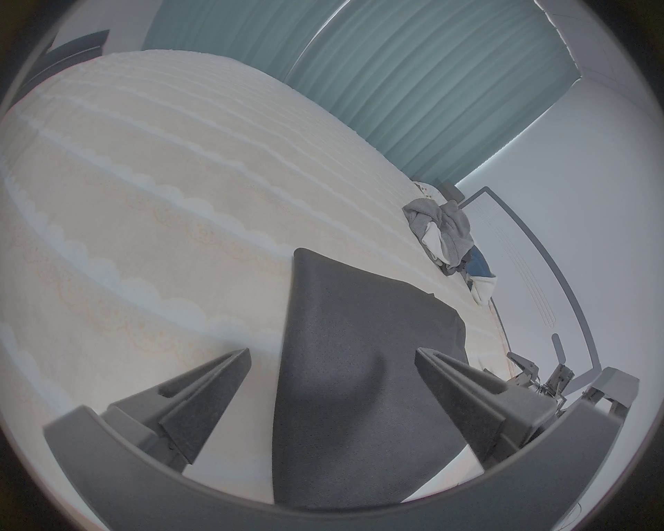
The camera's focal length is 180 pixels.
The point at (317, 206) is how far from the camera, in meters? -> 0.216m
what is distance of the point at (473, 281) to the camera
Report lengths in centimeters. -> 56.7cm
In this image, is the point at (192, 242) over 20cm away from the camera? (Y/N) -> N
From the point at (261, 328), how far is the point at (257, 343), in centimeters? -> 1.0cm
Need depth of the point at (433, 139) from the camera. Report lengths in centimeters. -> 117.1cm
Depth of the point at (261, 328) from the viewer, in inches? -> 4.2in
